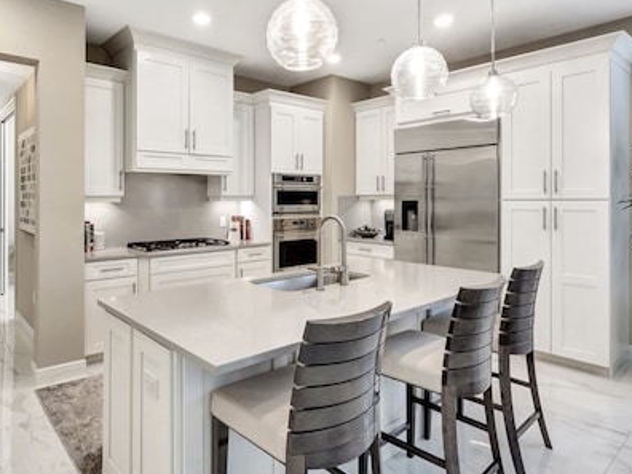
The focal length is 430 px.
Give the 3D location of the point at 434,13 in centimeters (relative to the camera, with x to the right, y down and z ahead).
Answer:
(95, -182, 353)

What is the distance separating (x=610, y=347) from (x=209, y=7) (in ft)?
13.2

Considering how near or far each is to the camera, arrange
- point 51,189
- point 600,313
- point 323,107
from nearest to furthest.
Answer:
point 51,189
point 600,313
point 323,107

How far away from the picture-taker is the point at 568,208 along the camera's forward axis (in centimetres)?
370

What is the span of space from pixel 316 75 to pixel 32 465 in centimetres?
464

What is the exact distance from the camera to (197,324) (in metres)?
1.60

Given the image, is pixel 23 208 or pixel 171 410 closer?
pixel 171 410

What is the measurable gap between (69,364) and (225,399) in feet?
7.59

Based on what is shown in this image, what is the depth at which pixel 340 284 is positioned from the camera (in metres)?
2.44

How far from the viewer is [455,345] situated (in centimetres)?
178

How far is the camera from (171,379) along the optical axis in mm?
1481

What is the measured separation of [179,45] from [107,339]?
292cm

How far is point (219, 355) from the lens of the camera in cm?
132

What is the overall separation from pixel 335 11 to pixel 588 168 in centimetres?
233

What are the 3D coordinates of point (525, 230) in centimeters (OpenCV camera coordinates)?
(177, -7, 393)

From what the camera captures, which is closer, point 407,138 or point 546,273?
point 546,273

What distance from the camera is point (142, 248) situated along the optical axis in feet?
12.7

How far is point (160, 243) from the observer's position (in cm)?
420

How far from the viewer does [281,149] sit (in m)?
4.71

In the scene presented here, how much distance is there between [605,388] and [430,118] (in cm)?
263

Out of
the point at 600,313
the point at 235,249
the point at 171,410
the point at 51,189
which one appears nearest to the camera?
the point at 171,410

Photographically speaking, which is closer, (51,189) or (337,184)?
(51,189)

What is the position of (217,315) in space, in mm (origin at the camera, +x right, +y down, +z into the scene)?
(-403, 311, 1736)
